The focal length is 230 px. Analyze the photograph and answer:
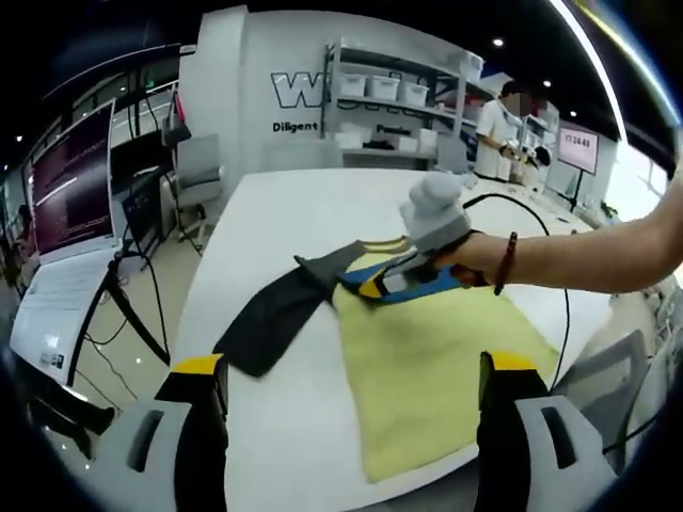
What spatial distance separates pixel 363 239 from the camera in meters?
0.525

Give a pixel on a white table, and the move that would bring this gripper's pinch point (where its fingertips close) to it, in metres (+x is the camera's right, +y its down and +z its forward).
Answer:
(310, 203), offset (-0.112, -0.217, 0.570)

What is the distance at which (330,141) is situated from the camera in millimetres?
1137

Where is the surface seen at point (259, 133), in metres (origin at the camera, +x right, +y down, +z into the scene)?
(-0.997, -1.407, 2.202)

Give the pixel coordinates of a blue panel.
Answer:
(422,288)

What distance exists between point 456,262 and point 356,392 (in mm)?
188

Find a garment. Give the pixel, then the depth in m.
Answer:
[428, 357], 0.272 m

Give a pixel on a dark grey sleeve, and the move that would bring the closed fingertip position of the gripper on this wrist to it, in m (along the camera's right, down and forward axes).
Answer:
[283,309], offset (-0.093, 0.031, 0.204)

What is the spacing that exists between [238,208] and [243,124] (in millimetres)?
2118

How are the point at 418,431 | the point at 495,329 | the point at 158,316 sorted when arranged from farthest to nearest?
the point at 158,316
the point at 495,329
the point at 418,431

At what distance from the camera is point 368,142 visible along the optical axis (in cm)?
226.1

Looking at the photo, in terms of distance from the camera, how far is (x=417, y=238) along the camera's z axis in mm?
231

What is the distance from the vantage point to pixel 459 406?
0.207 meters

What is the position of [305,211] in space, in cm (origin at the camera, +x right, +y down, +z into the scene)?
(-11.8, -12.8, 64.0)

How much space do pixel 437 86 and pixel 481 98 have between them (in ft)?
2.484

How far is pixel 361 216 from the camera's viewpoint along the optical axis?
634 millimetres

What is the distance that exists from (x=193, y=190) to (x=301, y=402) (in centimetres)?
220.9

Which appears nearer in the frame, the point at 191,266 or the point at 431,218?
the point at 431,218

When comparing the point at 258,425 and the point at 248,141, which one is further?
the point at 248,141

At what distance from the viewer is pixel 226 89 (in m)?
1.607

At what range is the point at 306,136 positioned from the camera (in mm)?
2397
